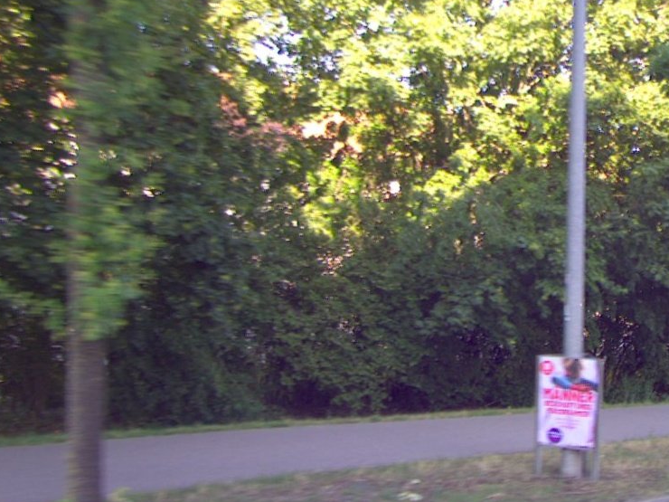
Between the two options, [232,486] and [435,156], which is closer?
[232,486]

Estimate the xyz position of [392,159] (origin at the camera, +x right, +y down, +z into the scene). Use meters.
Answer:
(1.31, -1.91, 19.95)

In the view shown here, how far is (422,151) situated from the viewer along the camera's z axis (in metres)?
21.4

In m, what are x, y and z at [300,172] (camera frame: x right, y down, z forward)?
(-0.65, -1.58, 19.63)

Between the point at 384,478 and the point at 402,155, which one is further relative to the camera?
the point at 402,155

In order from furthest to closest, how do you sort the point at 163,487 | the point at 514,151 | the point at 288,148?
the point at 288,148 > the point at 514,151 > the point at 163,487

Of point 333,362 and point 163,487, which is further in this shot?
point 333,362

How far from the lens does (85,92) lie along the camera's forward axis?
5697mm

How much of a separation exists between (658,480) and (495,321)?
8.14m

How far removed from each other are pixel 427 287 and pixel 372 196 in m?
6.03

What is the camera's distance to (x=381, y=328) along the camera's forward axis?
1707 centimetres

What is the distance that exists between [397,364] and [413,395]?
172 inches

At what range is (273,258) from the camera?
55.7ft

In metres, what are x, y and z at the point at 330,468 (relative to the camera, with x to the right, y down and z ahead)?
(-0.04, 2.05, 8.78)

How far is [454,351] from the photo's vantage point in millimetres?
19847

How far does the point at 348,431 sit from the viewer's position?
1139 cm

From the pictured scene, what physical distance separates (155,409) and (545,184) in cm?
843

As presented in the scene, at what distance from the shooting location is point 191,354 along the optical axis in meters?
15.6

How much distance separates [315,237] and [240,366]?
357 centimetres

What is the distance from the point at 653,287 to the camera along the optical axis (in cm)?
1914

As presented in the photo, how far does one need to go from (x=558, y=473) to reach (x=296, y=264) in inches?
363

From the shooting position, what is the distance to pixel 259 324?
1727 cm

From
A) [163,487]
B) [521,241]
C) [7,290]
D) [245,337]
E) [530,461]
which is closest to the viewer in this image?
[7,290]
